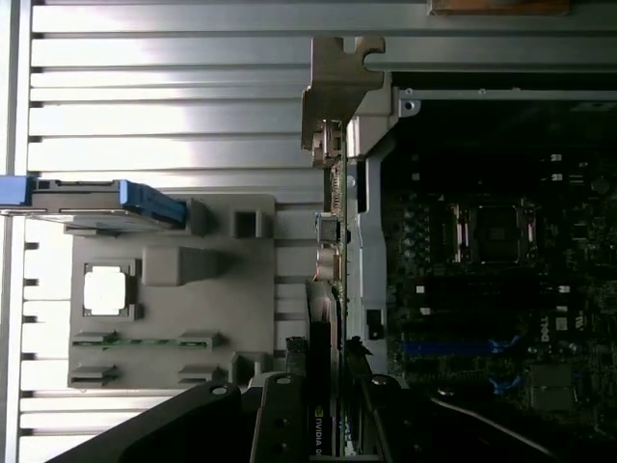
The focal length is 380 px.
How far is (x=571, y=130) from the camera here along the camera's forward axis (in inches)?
13.74

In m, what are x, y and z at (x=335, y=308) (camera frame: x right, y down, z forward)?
(0.011, 0.027, 0.145)

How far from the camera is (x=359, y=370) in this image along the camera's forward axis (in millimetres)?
121

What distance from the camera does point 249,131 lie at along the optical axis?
42.6cm

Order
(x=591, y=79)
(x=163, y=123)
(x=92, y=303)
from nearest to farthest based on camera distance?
(x=591, y=79) < (x=92, y=303) < (x=163, y=123)

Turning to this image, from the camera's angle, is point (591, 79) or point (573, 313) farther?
point (573, 313)

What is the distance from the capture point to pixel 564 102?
27.5 cm

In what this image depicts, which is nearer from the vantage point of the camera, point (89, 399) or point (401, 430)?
point (401, 430)

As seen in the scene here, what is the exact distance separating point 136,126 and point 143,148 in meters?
0.03

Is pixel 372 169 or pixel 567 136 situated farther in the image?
pixel 567 136

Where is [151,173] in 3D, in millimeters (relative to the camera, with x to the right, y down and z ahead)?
(-175, -70, 424)

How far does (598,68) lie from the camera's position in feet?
1.41

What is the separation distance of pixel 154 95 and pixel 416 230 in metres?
0.33

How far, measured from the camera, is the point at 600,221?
0.40 m

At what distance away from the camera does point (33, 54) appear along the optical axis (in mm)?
436

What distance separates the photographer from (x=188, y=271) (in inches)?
11.51

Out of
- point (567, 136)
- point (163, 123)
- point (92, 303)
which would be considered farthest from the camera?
point (163, 123)

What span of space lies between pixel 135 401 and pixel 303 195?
0.944ft

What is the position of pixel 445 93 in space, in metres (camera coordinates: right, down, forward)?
(0.094, -0.097, 0.256)

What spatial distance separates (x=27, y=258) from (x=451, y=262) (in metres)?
0.46

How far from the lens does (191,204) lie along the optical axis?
37.6 cm

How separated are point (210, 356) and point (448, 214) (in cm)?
29.4

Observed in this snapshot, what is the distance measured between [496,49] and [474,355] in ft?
1.13
